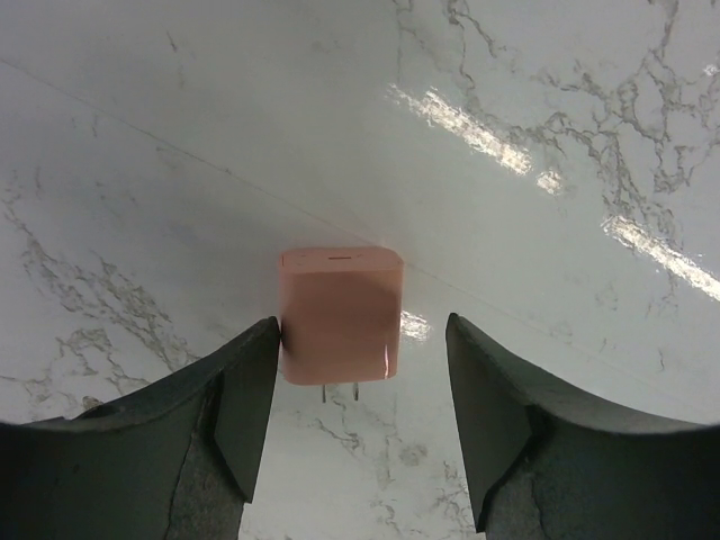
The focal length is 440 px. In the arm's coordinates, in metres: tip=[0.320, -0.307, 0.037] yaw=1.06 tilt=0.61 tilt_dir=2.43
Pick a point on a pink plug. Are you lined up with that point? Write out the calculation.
Pink plug: pixel (340, 314)
Where the gripper would land if it went straight down: (361, 326)
Offset right in the picture: about -0.007 m
Offset up in the picture: about 0.005 m
Picture right, in the arm's axes = (cos(yaw), sin(yaw)) = (cos(1.06), sin(1.06)) = (0.489, 0.872)
Picture up, in the arm's axes = (-sin(yaw), cos(yaw)) = (-0.872, 0.489)
Move = offset right * picture right + offset up * picture up = -0.007 * (0.489, 0.872) + 0.005 * (-0.872, 0.489) = (-0.008, -0.004) m
New position = tip + move = (0.320, -0.307) + (-0.008, -0.004) = (0.312, -0.311) m
Length of the move = sqrt((-0.008)^2 + (-0.004)^2) = 0.009 m
Lined up (within 0.02 m)? 0.009 < 0.02, so yes
